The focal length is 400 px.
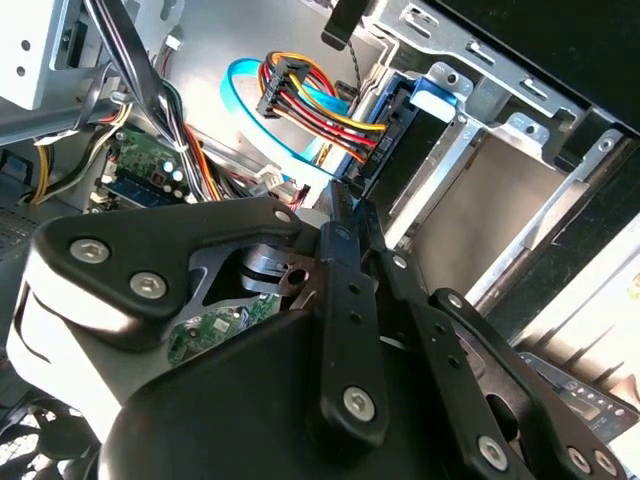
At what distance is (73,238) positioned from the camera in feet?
0.236

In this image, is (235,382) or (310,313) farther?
(310,313)

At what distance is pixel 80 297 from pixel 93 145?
0.937 feet

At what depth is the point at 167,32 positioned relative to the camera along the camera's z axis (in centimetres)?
23.1

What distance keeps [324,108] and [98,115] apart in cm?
18.9

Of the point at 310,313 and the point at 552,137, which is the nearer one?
the point at 310,313

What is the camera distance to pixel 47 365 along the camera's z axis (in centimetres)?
7.5

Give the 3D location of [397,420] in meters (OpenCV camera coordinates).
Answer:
(0.015, 0.034, 0.073)

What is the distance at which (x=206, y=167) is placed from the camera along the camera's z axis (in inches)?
10.00

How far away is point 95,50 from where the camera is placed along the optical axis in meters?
0.284

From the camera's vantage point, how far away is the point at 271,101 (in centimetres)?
15.6

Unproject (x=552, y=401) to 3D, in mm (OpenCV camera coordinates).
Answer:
(55, 38, 91)

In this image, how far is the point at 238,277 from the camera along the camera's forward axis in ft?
0.353

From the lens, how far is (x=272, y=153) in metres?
0.159

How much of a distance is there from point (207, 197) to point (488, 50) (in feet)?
0.673

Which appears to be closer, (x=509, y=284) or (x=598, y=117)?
(x=598, y=117)

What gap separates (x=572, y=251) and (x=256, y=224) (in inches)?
4.76
